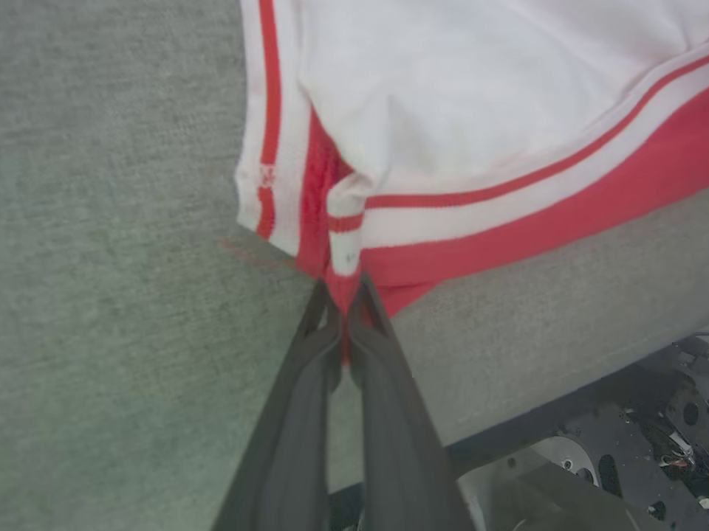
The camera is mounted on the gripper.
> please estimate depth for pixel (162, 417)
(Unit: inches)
3.9
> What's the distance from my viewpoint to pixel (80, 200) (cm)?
8.8
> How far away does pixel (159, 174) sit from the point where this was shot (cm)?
9.2
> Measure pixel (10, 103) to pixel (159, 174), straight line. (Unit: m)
0.039
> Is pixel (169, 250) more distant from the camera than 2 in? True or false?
true
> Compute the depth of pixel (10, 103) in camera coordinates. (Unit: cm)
8.5
